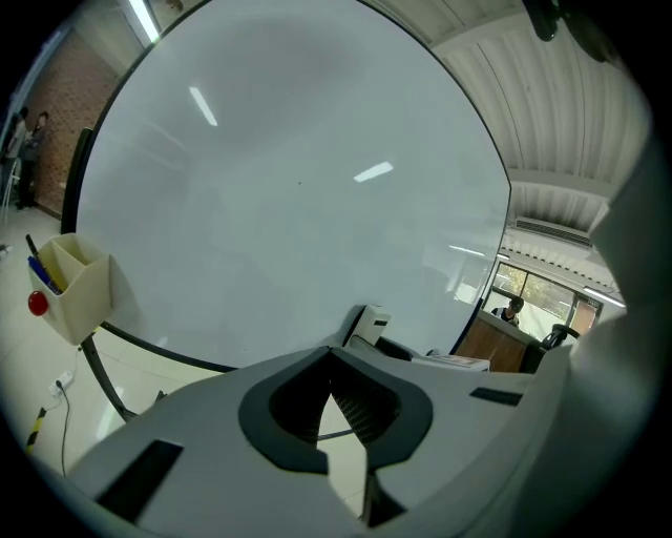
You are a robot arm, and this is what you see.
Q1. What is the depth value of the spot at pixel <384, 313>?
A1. 26.2 cm

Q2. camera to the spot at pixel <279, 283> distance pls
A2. 23.2 cm

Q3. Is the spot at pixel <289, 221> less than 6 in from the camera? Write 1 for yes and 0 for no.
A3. 0

